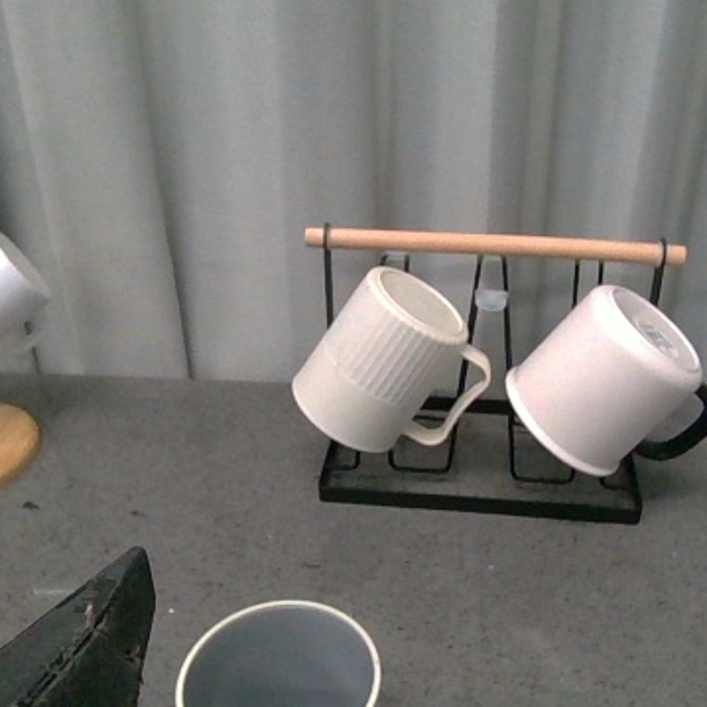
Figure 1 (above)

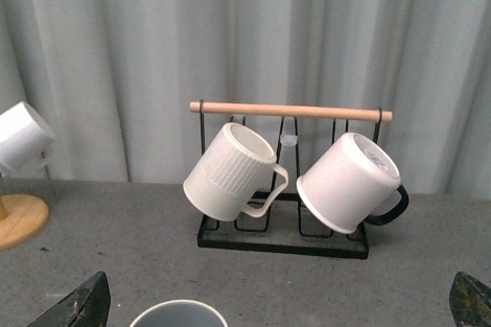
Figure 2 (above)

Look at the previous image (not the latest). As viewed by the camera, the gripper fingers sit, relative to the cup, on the left.
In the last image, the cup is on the right.
